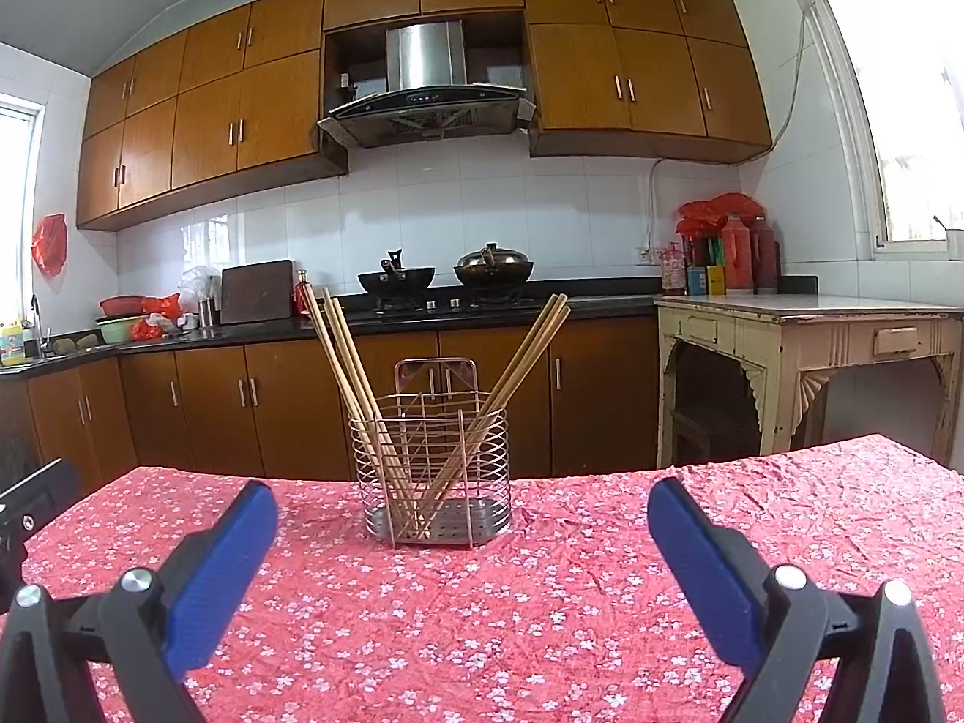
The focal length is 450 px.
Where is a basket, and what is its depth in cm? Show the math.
Position in the image: (459, 525)
Opposite edges: (354, 457), (507, 449)
Size in pixels = sqrt((507 - 354)**2 + (457 - 449)**2) = 153 px
True size ~ 14.5 cm
Depth = focal length * true size / size in pixels = 450 * 14.5 / 153 = 42.6 cm
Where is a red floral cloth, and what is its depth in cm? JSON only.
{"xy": [536, 680], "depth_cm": 22.6}
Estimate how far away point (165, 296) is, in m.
2.137
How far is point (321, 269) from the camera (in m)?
2.070
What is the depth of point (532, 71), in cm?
155.6
